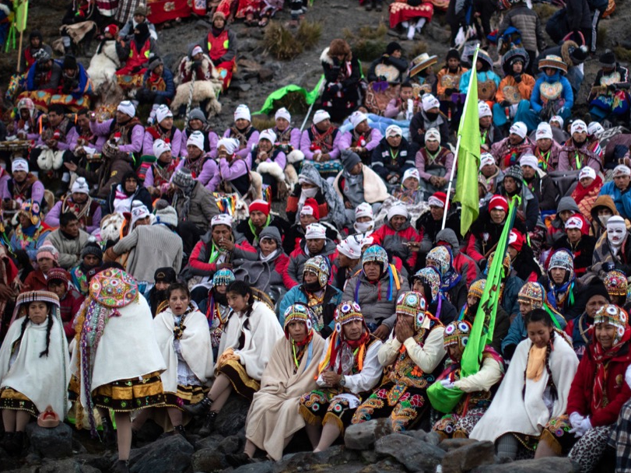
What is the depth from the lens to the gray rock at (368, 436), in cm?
848.4
